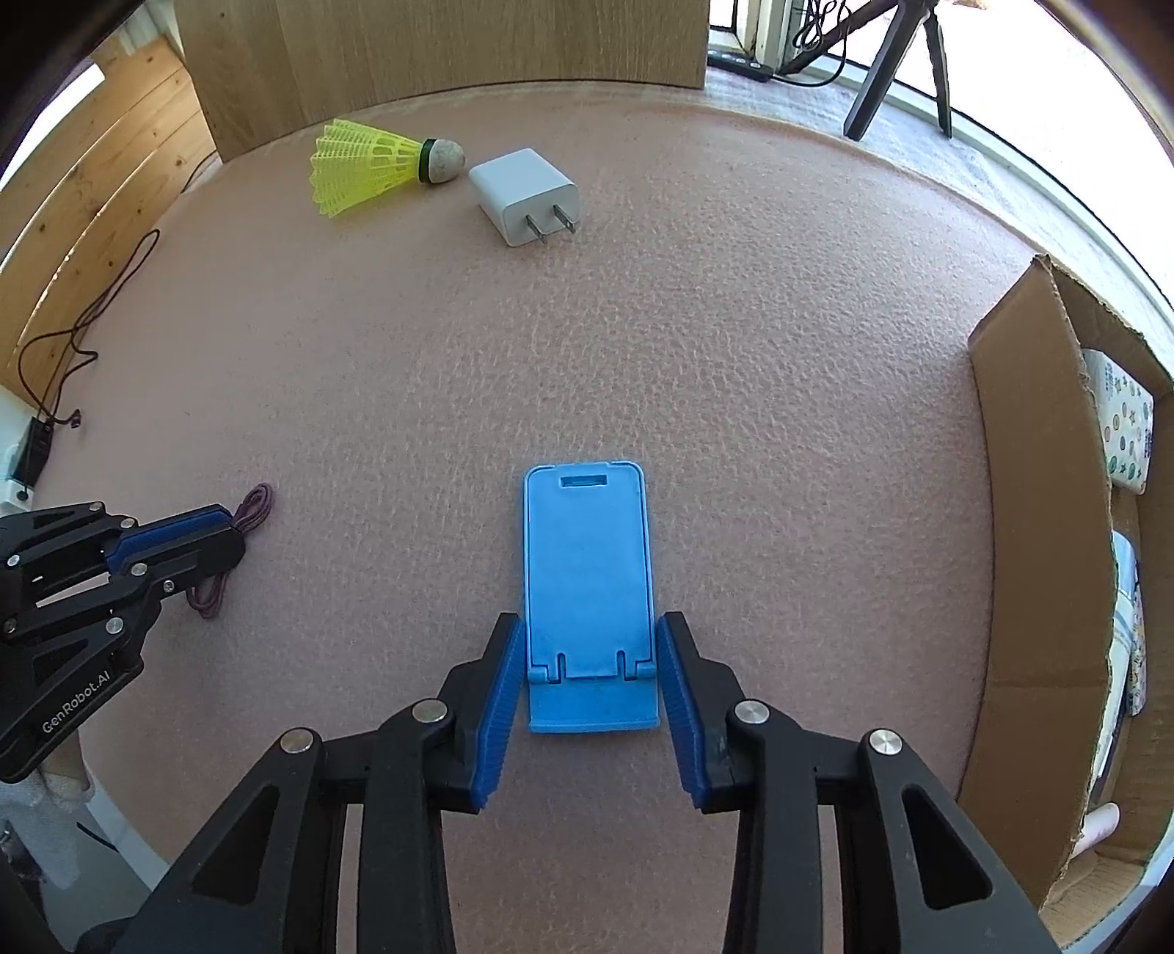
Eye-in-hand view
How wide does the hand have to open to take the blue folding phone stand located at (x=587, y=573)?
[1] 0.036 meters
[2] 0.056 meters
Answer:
[1]
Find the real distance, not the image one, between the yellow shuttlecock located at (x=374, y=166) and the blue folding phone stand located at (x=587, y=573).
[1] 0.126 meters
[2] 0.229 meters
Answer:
[2]
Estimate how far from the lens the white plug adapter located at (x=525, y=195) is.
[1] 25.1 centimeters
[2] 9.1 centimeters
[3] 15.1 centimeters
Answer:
[3]
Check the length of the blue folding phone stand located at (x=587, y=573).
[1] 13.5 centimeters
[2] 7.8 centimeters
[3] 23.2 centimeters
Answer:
[2]
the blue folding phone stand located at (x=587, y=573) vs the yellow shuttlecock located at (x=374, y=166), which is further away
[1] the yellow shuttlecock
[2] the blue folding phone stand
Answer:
[1]
